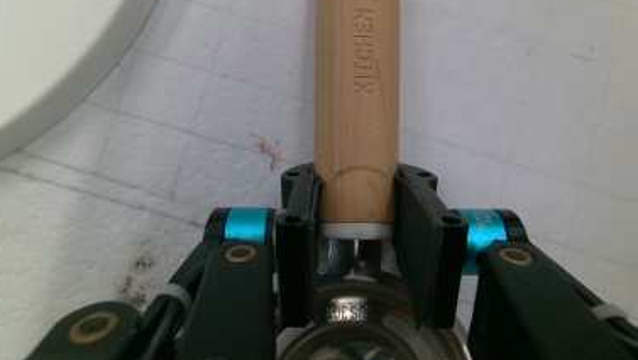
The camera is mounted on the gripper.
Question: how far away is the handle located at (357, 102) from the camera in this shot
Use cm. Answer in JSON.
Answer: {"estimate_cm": 8.2}

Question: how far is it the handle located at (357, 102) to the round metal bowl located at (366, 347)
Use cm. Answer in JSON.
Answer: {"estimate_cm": 5.6}

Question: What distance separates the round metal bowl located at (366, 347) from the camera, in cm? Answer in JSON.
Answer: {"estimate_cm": 8.5}

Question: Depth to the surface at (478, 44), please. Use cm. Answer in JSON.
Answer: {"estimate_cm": 11.4}

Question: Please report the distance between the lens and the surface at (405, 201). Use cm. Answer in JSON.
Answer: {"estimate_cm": 8.2}

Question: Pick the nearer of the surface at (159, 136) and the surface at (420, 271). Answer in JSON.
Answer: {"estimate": "surface at (420, 271)"}

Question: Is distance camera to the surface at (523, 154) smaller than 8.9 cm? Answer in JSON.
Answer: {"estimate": false}

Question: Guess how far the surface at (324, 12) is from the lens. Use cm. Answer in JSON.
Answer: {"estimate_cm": 8.5}

